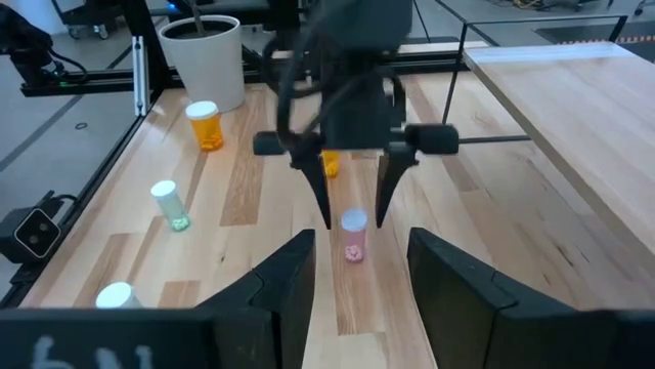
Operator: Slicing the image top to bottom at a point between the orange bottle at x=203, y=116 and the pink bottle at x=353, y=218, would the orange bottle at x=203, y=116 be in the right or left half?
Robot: left
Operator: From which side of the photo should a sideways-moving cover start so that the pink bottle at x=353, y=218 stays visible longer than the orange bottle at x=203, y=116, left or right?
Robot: left
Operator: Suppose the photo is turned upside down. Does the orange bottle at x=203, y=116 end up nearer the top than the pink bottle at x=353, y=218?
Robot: no
